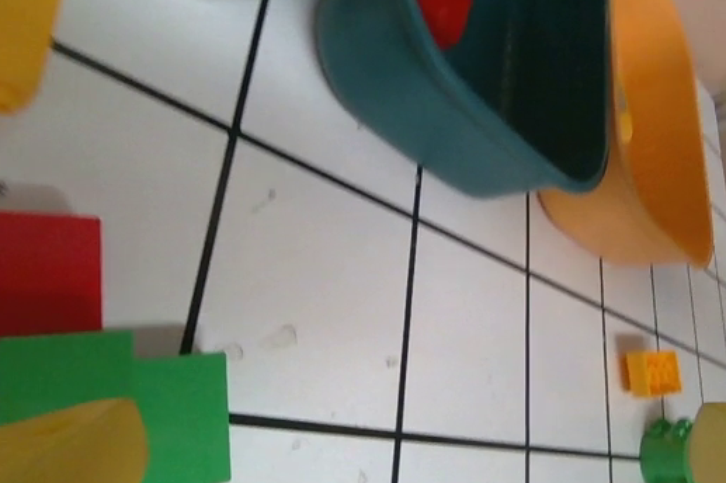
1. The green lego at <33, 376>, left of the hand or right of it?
left
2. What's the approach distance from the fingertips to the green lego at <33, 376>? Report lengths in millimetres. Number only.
24
